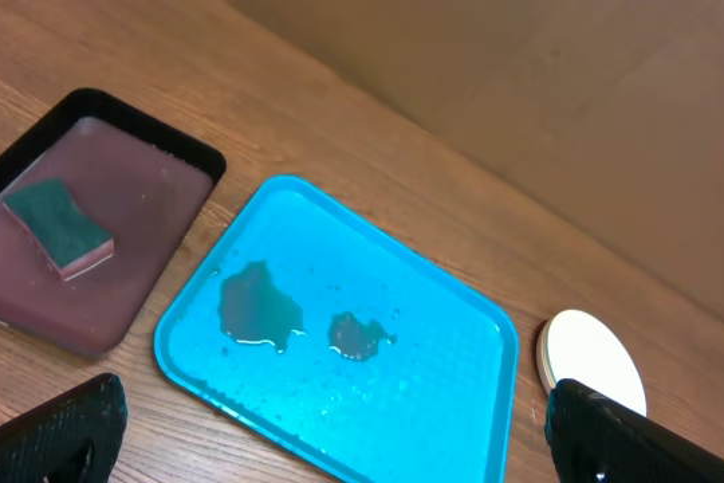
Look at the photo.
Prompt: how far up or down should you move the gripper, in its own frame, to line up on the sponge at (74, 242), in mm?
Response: The gripper should go 107 millimeters down.

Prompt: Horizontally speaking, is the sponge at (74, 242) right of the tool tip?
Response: no

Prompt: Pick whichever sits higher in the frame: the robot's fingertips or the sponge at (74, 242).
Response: In the frame, the sponge at (74, 242) appears higher than the robot's fingertips.

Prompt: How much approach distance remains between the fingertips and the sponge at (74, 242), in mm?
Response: About 296 millimeters along the axis.

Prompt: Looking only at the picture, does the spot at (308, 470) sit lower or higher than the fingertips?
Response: The spot at (308, 470) is lower in the picture.

